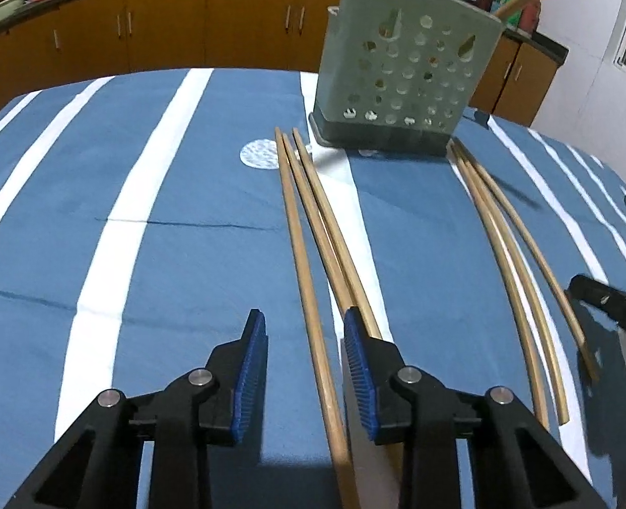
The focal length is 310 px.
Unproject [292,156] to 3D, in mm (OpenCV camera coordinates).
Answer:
(-15, -71, 220)

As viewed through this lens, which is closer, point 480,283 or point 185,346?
point 185,346

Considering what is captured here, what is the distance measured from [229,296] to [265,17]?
4.434 ft

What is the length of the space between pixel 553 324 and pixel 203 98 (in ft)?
1.185

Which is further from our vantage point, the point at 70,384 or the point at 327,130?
the point at 327,130

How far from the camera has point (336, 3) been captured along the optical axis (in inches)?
39.34

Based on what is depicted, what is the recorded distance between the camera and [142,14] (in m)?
0.886

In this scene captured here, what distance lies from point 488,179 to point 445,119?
2.76 inches

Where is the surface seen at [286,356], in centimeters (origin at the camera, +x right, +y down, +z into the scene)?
(-1.2, 4.6, 13.6)

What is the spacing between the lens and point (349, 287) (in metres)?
0.161

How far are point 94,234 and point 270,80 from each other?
256 mm

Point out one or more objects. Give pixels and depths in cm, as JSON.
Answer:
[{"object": "grey-green perforated utensil holder", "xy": [405, 78], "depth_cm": 20.2}]

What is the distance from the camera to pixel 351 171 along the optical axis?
0.228 meters

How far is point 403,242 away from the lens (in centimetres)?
19.2

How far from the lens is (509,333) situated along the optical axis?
0.160m

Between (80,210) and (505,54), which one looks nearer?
(80,210)

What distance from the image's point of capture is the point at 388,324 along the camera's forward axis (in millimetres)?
154

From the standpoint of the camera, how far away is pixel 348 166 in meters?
0.231
